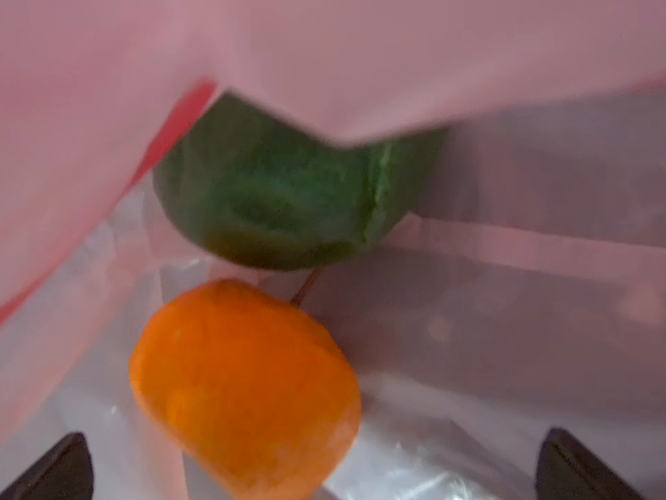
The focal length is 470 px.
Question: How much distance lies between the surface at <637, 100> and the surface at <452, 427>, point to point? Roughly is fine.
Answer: 9 centimeters

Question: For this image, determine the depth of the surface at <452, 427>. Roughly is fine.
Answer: 13 centimeters

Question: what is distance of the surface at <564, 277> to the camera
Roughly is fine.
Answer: 12 centimeters

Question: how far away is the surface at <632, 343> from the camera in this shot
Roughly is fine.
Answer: 12 centimeters

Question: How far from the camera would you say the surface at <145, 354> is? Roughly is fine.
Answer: 13 centimeters

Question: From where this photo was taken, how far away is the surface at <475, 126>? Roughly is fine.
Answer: 13 centimeters

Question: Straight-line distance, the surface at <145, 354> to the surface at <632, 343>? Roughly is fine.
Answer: 12 centimeters

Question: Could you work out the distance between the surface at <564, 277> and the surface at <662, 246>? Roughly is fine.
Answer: 2 centimeters

